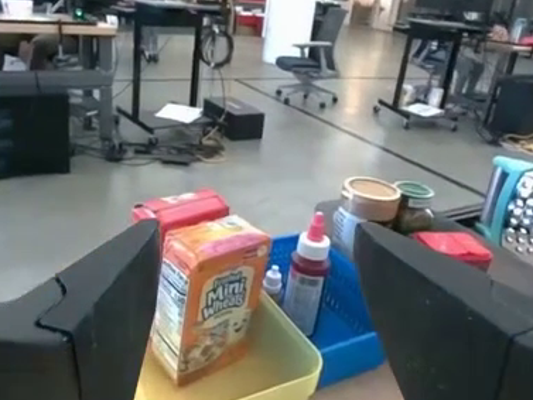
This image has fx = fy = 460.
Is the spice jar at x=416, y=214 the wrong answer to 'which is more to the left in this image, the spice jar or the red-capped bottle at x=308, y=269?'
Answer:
yes
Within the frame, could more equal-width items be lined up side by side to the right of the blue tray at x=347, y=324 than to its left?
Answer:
no
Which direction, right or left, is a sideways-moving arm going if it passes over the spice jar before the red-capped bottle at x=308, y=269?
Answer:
left
